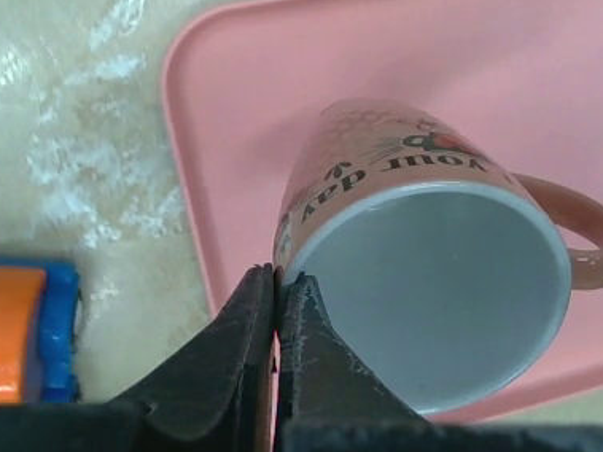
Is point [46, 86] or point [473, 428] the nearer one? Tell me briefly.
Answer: Closer: point [473, 428]
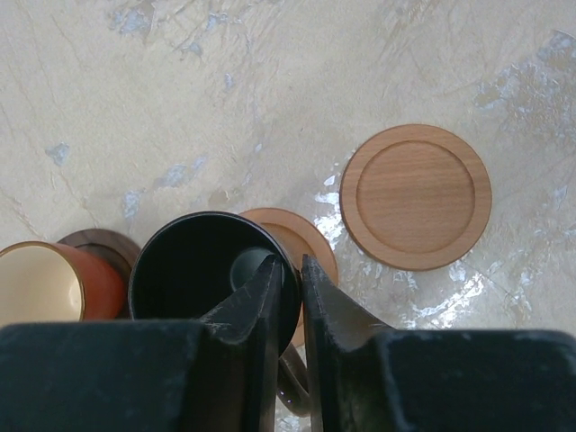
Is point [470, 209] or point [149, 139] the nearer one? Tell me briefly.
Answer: Closer: point [470, 209]
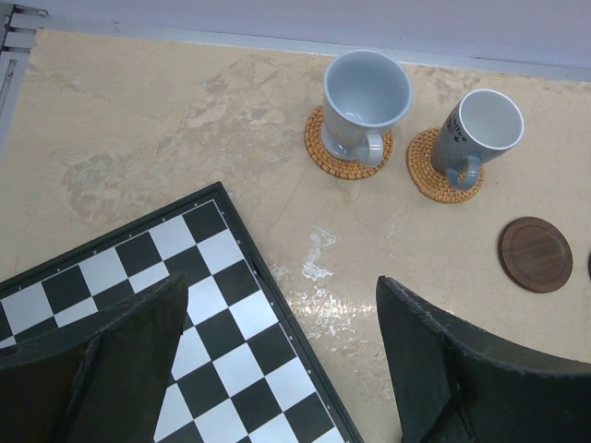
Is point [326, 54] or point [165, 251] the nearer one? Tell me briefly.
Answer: Closer: point [165, 251]
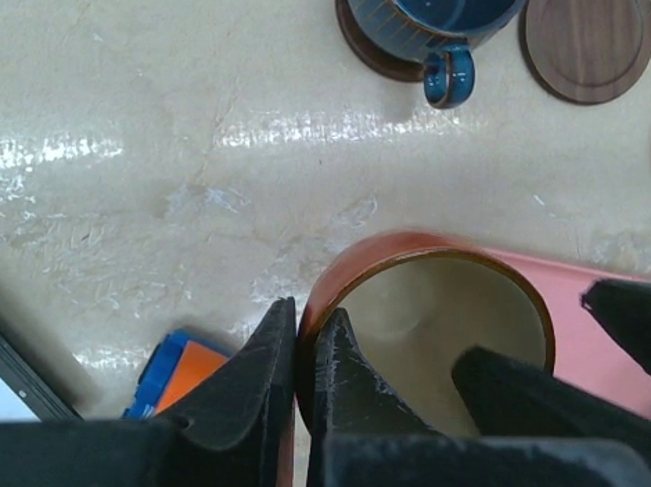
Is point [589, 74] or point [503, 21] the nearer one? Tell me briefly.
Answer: Closer: point [503, 21]
